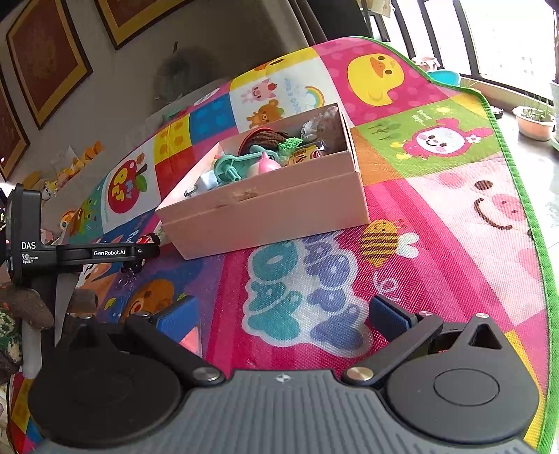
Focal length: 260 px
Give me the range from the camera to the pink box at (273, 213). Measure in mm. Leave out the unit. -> 217
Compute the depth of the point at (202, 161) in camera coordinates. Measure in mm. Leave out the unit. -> 331
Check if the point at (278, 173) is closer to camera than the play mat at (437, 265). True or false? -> False
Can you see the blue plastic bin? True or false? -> False
